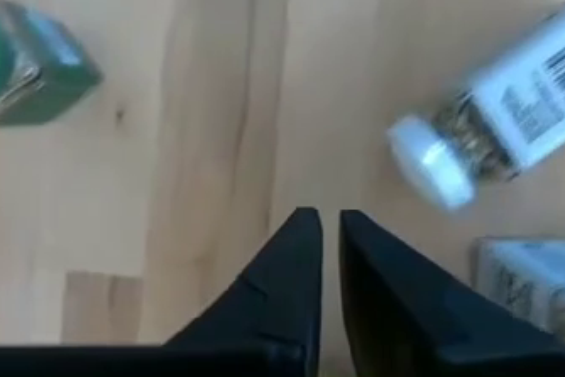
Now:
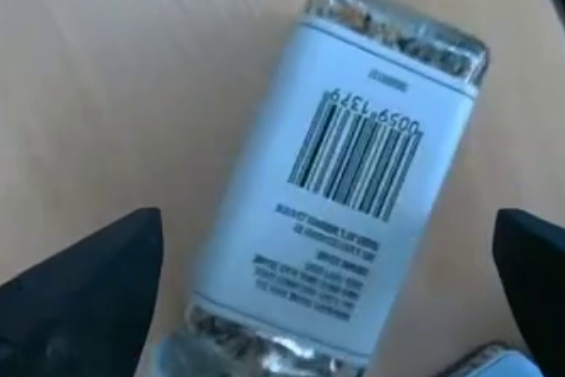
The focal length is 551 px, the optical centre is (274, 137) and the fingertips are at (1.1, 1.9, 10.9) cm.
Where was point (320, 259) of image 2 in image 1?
[535, 106]
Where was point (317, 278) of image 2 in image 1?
[529, 113]
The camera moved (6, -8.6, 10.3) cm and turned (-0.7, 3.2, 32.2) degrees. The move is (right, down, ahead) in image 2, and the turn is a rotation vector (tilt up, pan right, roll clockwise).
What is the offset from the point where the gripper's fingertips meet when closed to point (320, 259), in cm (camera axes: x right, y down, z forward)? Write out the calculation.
Match in image 1: (535, 106)
Lens distortion: small
Without the rotation = (535, 106) rotated by (0.7, -3.2, -32.2) degrees = (444, -23)
Parallax in y = -23 - 259 = -282 px
Pixels from centre = -23 - 137 = -160 px
Depth = (focal length * move down - pixels from centre * move ahead) / parallax = (551 * (-8.6) - (-160) * 10.3) / (-282) = (-4738.6 - (-1648)) / (-282) = -3090.6 / (-282) = 11.0 cm
Right of the camera = (x - centre x) * depth / focal length = (320 - 274) * 11.0 / 551 = 0.9 cm
Down from the camera = (y - centre y) * depth / focal length = (259 - 137) * 11.0 / 551 = 2.4 cm
From the fingertips = (right, down, depth) - fingertips = (0.9, 2.4, 11.0) - (1.1, 1.9, 10.9) = (-0.2, 0.5, 0.1) cm
Is that point where the fingertips would close? yes
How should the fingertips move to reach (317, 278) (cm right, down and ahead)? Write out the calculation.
Match in image 1: (529, 113)
Lens distortion: small
Without the rotation = (529, 113) rotated by (0.7, -3.2, -32.2) degrees = (442, -14)
Parallax in y = -14 - 278 = -292 px
Pixels from centre = -14 - 137 = -151 px
Depth = (focal length * move down - pixels from centre * move ahead) / parallax = (551 * (-8.6) - (-151) * 10.3) / (-292) = (-4738.6 - (-1555.3)) / (-292) = -3183.3 / (-292) = 10.9 cm
Right of the camera = (x - centre x) * depth / focal length = (317 - 274) * 10.9 / 551 = 0.9 cm
Down from the camera = (y - centre y) * depth / focal length = (278 - 137) * 10.9 / 551 = 2.8 cm
From the fingertips = (right, down, depth) - fingertips = (0.9, 2.8, 10.9) - (1.1, 1.9, 10.9) = (-0.2, 0.9, 0.0) cm
Is that point where the fingertips would close? yes
